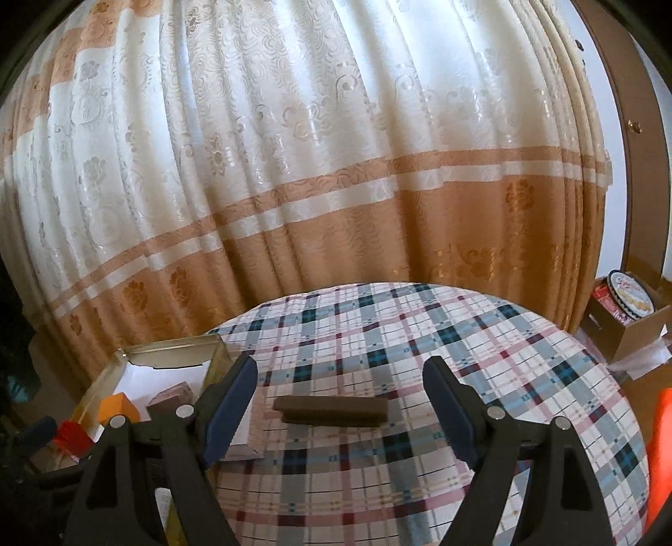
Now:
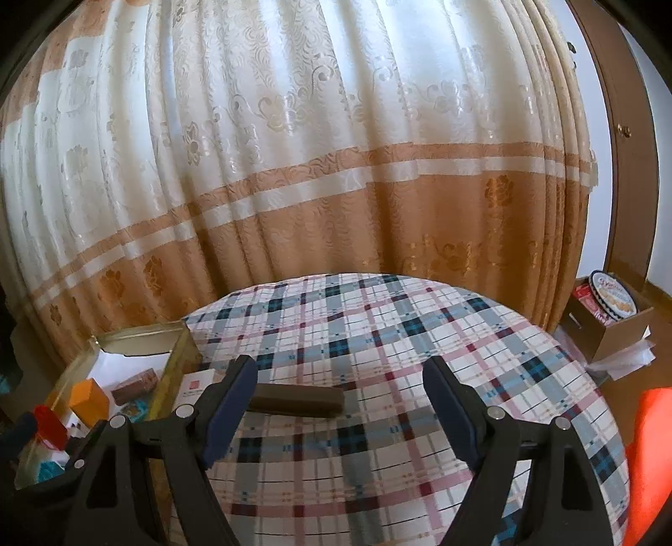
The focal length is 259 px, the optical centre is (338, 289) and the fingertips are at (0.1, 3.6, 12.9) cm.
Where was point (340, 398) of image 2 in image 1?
[383, 407]
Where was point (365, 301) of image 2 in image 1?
[399, 310]
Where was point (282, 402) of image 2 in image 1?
[323, 413]
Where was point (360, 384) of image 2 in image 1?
[401, 393]
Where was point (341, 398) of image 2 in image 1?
[384, 408]
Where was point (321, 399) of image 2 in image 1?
[362, 409]
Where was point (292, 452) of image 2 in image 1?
[338, 462]
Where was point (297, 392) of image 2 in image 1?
[337, 402]
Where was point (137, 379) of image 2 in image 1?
[173, 394]
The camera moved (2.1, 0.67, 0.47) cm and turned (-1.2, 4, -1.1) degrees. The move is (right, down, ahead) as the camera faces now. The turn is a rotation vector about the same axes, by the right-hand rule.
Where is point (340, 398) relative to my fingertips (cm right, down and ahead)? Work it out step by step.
Same point in image 1: (383, 407)
Lens distortion: too large to triangulate
Estimated depth: about 18.5 cm
Right of the camera: about 0.1 cm
Down from the camera: about 8.3 cm
Offset = (right, down, depth) - fingertips = (0.1, 8.3, 18.5) - (0.1, 3.6, 12.9) = (0.0, 4.7, 5.6) cm
Would closing now pinch that exact spot? no
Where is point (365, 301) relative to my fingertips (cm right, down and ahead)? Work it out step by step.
Same point in image 1: (399, 310)
Lens distortion: too large to triangulate
Estimated depth: about 32.3 cm
Right of the camera = (x - centre x) * depth / focal length = (365 - 338) * 32.3 / 259 = 3.4 cm
Down from the camera = (y - centre y) * depth / focal length = (301 - 289) * 32.3 / 259 = 1.5 cm
Offset = (right, down, depth) - fingertips = (3.4, 1.5, 32.3) - (0.1, 3.6, 12.9) = (3.3, -2.1, 19.4) cm
Would closing now pinch that exact spot? no
